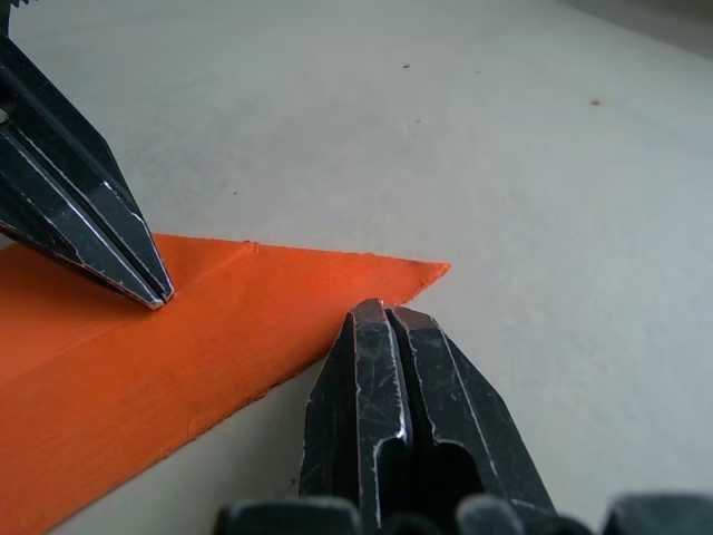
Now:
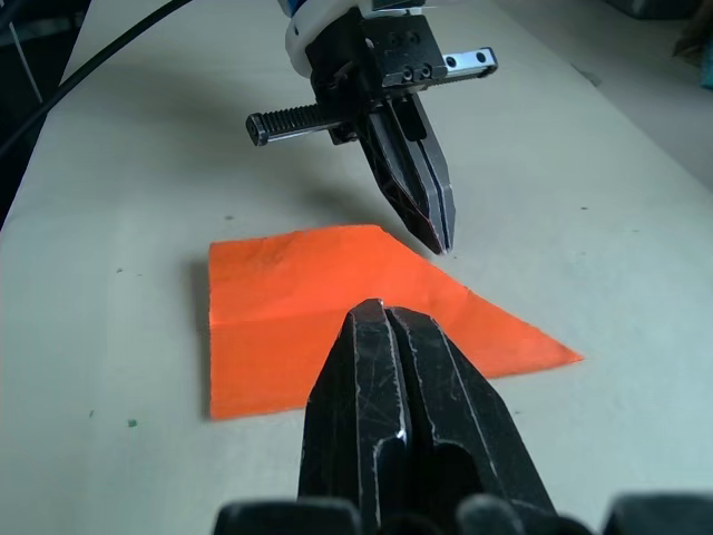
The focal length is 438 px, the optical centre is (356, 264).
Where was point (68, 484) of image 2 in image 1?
out of view
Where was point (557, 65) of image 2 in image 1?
out of view
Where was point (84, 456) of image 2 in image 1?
out of view
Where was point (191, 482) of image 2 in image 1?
out of view
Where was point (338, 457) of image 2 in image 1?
on the gripper
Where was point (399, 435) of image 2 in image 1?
on the gripper
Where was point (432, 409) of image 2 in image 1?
on the gripper
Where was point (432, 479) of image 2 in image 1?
on the gripper
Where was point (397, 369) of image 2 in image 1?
on the gripper
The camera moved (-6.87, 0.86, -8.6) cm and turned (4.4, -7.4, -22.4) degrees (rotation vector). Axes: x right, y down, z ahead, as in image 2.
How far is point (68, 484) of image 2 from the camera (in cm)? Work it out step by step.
Same point in image 1: out of view, so can't triangulate
Depth by eye ≈ 13.4 cm
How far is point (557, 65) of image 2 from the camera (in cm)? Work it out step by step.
Same point in image 1: out of view, so can't triangulate
Depth by eye ≈ 36.5 cm
